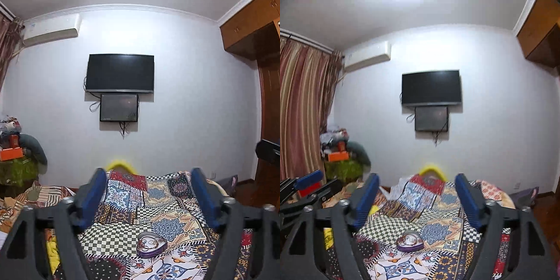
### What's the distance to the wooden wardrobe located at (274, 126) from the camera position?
I'd say 1.44 metres.

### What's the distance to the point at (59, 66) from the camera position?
I'd say 1.42 metres.

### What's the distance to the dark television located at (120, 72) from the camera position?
I'd say 1.44 metres.

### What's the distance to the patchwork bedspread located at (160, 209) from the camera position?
I'd say 0.67 metres.

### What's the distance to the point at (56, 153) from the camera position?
I'd say 1.53 metres.

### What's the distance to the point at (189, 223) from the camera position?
I'd say 0.47 metres.

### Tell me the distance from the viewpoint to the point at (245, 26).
1.04 metres or so.

